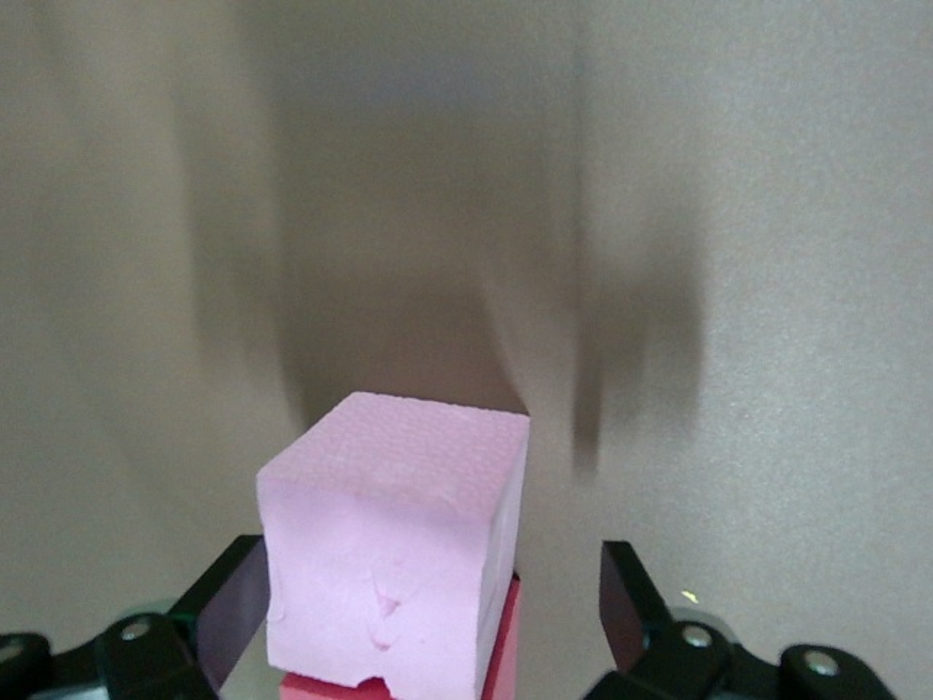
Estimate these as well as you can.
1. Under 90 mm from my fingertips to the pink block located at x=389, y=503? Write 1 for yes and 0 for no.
1
